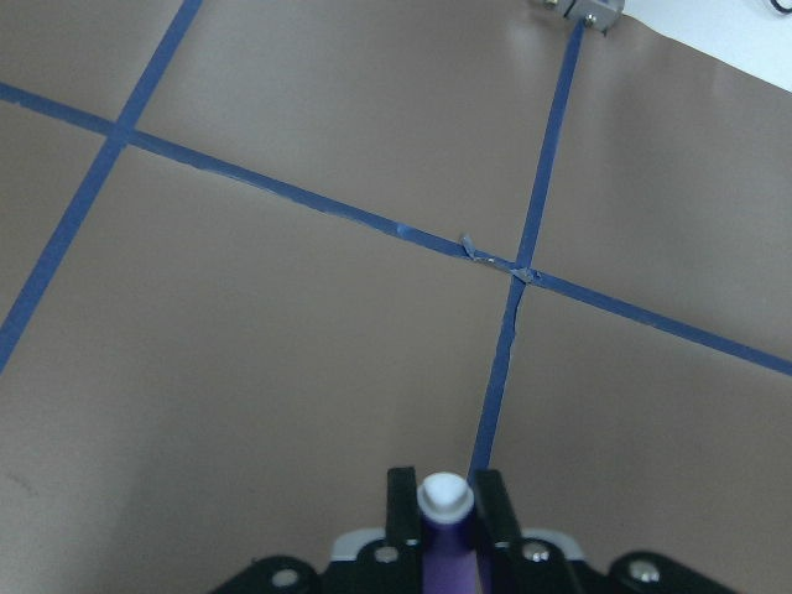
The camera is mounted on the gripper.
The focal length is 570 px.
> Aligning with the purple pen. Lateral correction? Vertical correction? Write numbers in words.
One millimetre left, eleven millimetres up.
